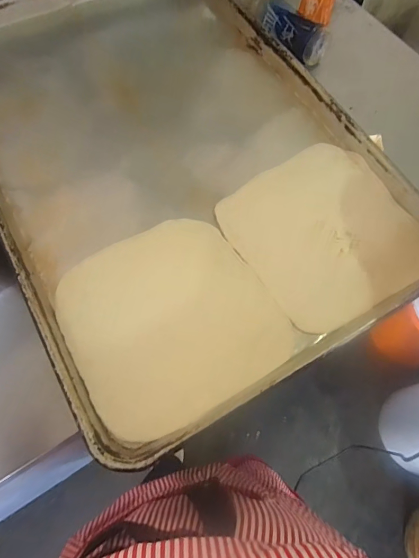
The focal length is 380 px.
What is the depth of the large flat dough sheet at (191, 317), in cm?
36.2
